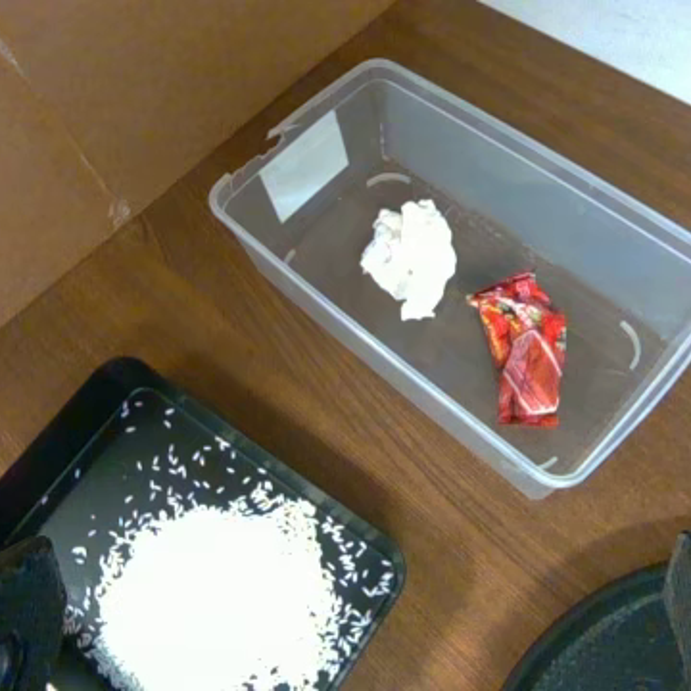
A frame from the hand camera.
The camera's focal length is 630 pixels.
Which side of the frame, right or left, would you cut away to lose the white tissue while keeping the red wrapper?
left
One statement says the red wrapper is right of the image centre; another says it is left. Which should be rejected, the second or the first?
the second
